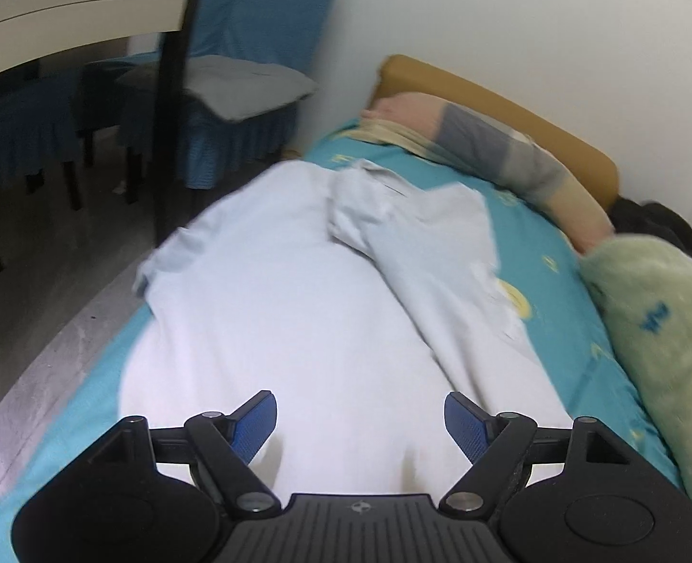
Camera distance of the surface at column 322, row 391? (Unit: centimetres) approximately 22.7cm
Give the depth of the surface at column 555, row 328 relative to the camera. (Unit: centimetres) approximately 38.9cm
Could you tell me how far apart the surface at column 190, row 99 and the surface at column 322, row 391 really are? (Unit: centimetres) approximately 68.5cm
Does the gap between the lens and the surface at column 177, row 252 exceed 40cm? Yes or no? no
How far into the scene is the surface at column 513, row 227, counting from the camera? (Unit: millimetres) approximately 575mm
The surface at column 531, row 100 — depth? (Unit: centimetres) approximately 89.9cm
